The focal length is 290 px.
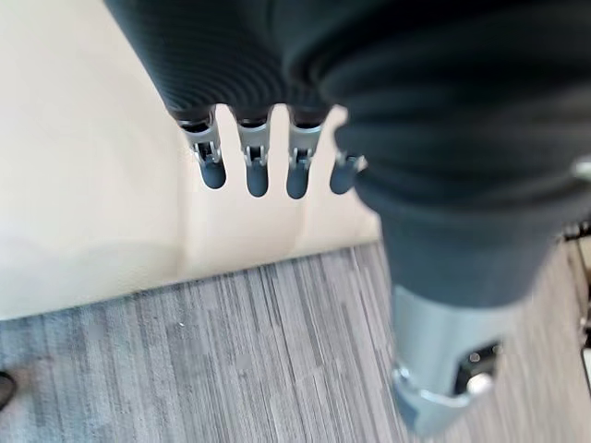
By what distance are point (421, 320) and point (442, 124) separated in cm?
3.9

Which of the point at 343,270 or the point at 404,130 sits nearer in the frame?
the point at 404,130

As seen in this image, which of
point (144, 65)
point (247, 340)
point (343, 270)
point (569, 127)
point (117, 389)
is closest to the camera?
point (569, 127)

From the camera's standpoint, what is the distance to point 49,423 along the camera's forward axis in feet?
1.48

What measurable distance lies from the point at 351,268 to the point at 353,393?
1.365 ft

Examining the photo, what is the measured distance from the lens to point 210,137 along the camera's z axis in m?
0.13

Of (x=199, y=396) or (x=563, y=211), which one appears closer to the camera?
(x=563, y=211)

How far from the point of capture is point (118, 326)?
0.54 m

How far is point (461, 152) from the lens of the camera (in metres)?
0.05

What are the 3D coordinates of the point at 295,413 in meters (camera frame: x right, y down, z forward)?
(-0.016, 0.471, 0.778)

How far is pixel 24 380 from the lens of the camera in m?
0.44

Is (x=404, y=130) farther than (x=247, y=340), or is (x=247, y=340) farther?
(x=247, y=340)

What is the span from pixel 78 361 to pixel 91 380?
0.04m

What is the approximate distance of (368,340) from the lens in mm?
1064

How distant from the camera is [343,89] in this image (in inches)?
2.17

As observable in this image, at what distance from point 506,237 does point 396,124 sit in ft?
0.09

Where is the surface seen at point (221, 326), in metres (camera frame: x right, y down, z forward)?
(-0.187, 0.205, 0.678)

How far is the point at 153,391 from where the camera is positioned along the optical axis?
0.56m

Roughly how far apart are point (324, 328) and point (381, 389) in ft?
1.27

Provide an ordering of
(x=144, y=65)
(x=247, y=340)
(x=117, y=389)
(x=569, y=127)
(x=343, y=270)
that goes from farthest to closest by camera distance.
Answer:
(x=343, y=270), (x=247, y=340), (x=117, y=389), (x=144, y=65), (x=569, y=127)

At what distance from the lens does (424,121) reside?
0.05 m

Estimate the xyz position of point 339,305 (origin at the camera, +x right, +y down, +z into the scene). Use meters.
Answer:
(0.130, 0.229, 0.979)

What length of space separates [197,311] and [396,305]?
25.54 inches
